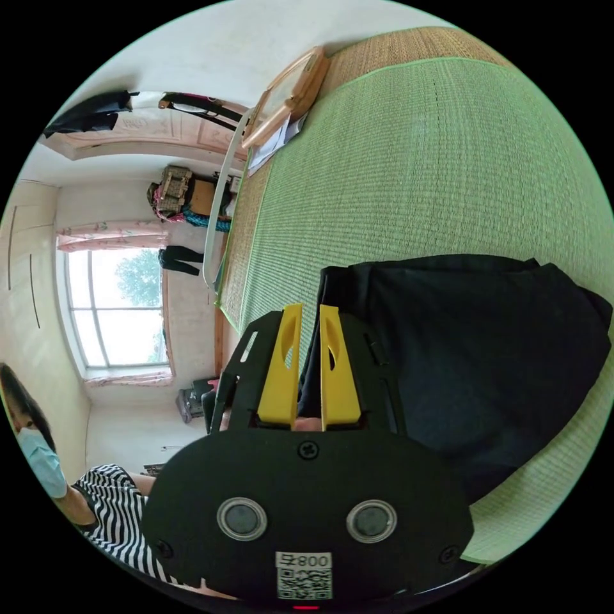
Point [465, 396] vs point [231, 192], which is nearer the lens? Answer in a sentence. That's point [465, 396].
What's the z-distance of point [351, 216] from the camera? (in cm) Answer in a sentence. It's 33.5 centimetres away.
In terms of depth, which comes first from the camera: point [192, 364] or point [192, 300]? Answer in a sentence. The nearer one is point [192, 300].
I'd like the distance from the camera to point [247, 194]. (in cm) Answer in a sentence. Its depth is about 80.8 centimetres.
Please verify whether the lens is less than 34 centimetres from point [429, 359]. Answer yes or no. Yes
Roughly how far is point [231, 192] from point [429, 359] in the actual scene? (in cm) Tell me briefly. Somewhere around 314.1 centimetres.
